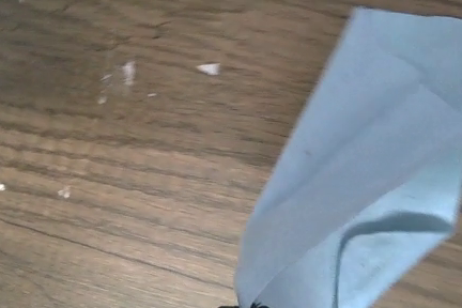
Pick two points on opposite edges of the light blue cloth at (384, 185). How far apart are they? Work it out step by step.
Actual size ≈ 7.7 cm
Edges: (289, 138), (456, 221)
Apparent size = √((456 − 289)² + (221 − 138)²) = 186 px
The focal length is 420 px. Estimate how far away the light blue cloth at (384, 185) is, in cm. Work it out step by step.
Distance = focal length × actual size / apparent size = 420 × 7.7 / 186 = 17.4 cm
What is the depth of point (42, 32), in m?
0.189
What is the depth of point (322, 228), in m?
0.178
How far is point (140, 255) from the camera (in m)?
0.193
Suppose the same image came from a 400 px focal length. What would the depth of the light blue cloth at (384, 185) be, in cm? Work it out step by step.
Distance = focal length × actual size / apparent size = 400 × 7.7 / 186 = 16.6 cm
